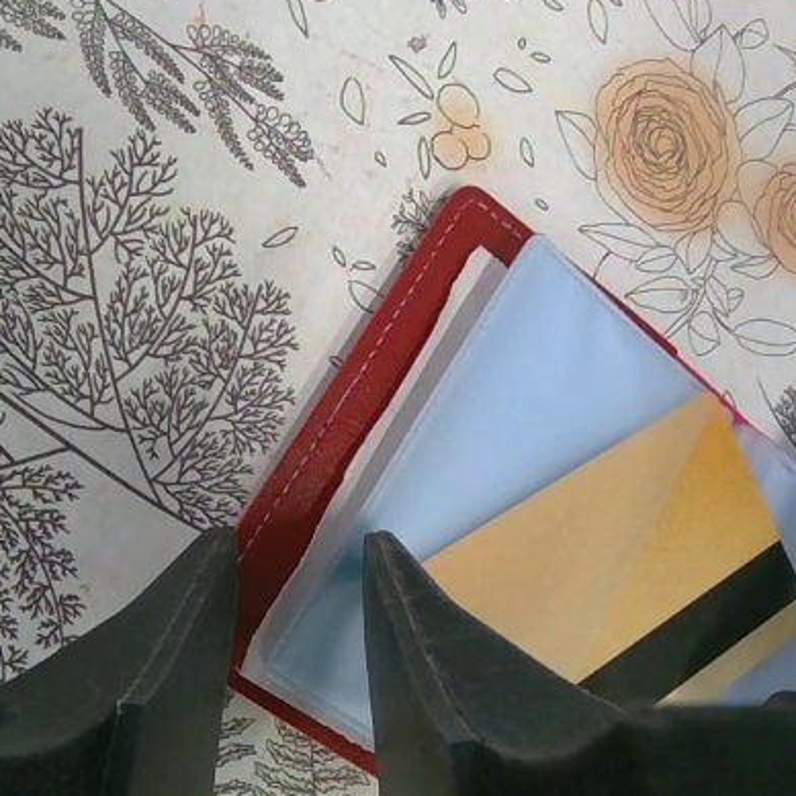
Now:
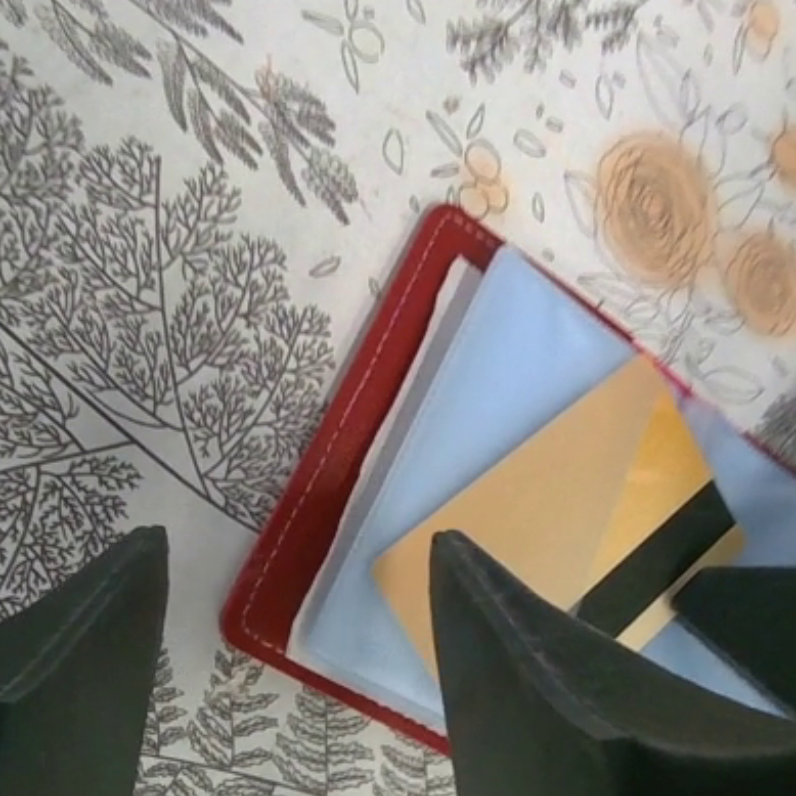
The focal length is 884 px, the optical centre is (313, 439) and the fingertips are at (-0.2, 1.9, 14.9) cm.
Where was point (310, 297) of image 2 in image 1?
[264, 271]
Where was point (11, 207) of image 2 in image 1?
out of view
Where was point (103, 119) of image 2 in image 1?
[13, 90]
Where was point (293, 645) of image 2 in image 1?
[252, 660]
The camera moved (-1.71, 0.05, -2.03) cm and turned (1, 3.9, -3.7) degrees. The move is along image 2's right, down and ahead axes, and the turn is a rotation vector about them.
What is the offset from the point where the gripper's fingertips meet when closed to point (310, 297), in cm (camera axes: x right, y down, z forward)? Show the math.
Same point in image 1: (264, 271)
Lens distortion: small
Without the rotation = (264, 271) rotated by (-1, -3.9, 3.7) degrees = (214, 281)
Shift in x = 214 − 310 = -96 px
Pixels from centre = 214 − 313 = -99 px
Depth = (focal length × move right − pixels from centre × move ahead) ÷ shift = (884 × (-1.71) − (-99) × (-2.03)) ÷ (-96) = (-1511.64 − 200.97) ÷ (-96) = -1712.61 ÷ (-96) = 17.8 cm
Right of the camera = (x − centre x) × depth ÷ focal length = (310 − 313) × 17.8 ÷ 884 = -0.1 cm
Down from the camera = (y − centre y) × depth ÷ focal length = (297 − 439) × 17.8 ÷ 884 = -2.9 cm
From the fingertips = (right, down, depth) − fingertips = (-0.1, -2.9, 17.8) − (-0.2, 1.9, 14.9) = (0.1, -4.8, 2.9) cm
Is that point where the fingertips would close? no
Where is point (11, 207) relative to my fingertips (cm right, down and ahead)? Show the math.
Same point in image 1: out of view, so can't triangulate
Estimated depth ≈ 15.8 cm
Right of the camera = (x − centre x) × depth ÷ focal length = (11 − 313) × 15.8 ÷ 884 = -5.4 cm
Down from the camera = (y − centre y) × depth ÷ focal length = (207 − 439) × 15.8 ÷ 884 = -4.1 cm
From the fingertips = (right, down, depth) − fingertips = (-5.4, -4.1, 15.8) − (-0.2, 1.9, 14.9) = (-5.2, -6.0, 0.9) cm
Is that point where the fingertips would close? no
